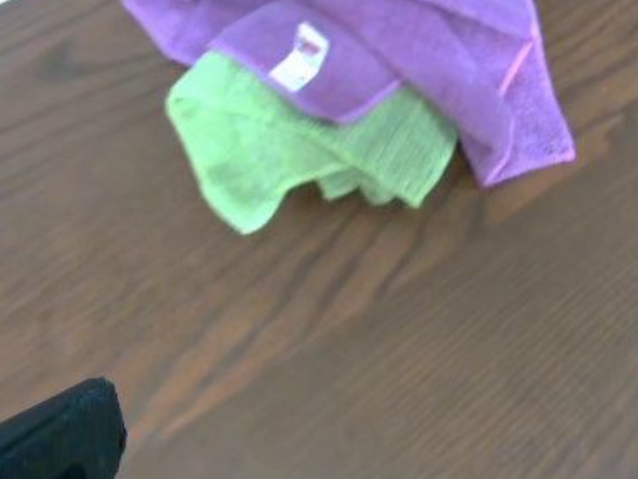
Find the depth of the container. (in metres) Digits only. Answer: container not found
Locate a small white tag with one point. Answer: (298, 56)
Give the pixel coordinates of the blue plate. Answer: no blue plate in this image
What's the distance from my viewpoint to pixel (173, 108)? (in metres) Digits only. Answer: 0.355
